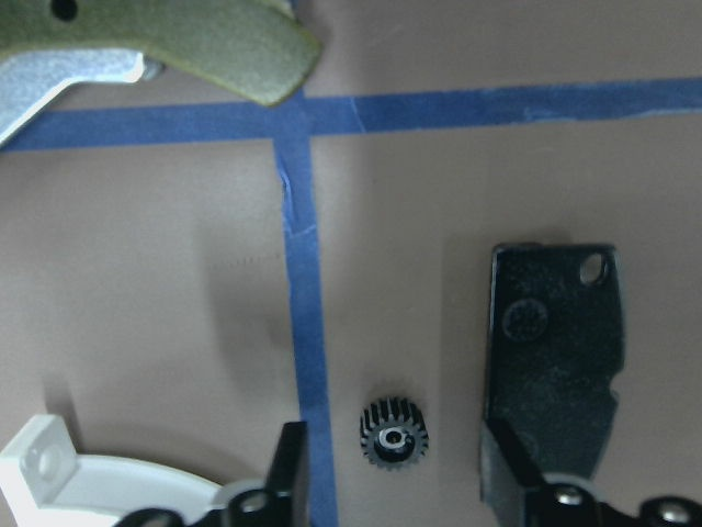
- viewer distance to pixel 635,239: 0.152 metres.
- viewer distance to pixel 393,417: 0.161 metres.
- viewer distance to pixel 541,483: 0.117 metres.
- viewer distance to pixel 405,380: 0.166 metres.
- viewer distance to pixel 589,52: 0.136 metres.
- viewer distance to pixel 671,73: 0.138 metres.
